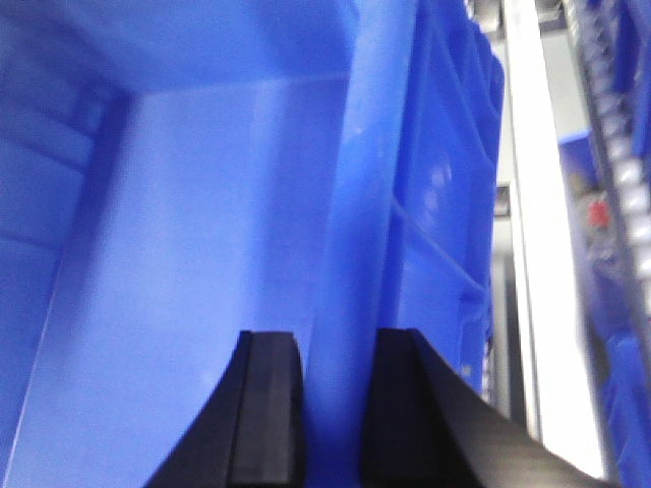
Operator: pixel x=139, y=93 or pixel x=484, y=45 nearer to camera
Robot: pixel x=484, y=45
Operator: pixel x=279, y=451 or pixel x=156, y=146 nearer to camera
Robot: pixel x=279, y=451
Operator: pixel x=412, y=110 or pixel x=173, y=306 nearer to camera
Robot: pixel x=412, y=110
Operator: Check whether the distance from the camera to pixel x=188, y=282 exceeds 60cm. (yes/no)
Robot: No.
